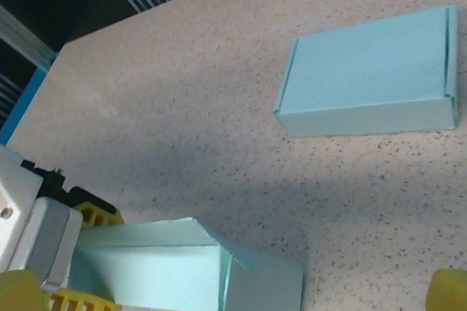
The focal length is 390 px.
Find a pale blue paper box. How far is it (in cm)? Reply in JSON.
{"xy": [375, 77], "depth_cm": 33.5}
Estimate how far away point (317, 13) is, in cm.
49.0
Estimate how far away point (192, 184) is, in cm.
44.0
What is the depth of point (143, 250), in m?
0.259
